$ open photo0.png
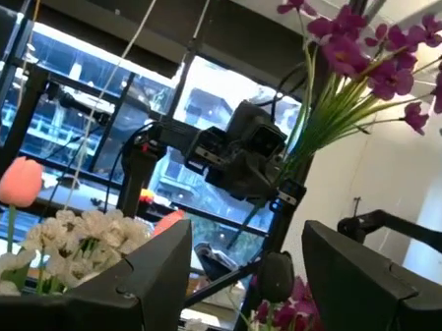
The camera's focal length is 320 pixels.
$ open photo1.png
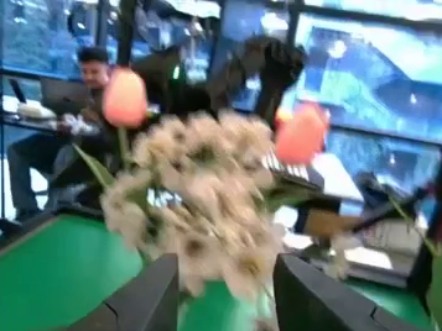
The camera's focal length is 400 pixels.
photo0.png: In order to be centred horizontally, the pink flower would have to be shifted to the right.
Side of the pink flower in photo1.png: left.
